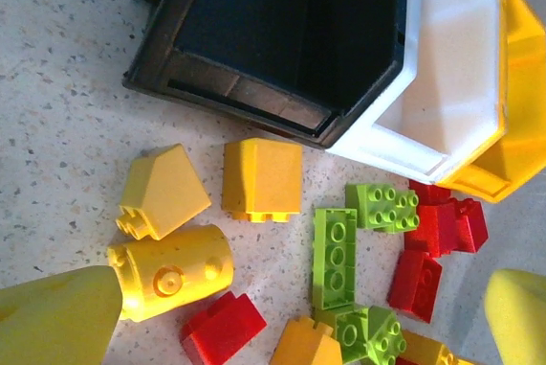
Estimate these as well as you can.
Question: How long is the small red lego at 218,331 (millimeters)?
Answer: 39

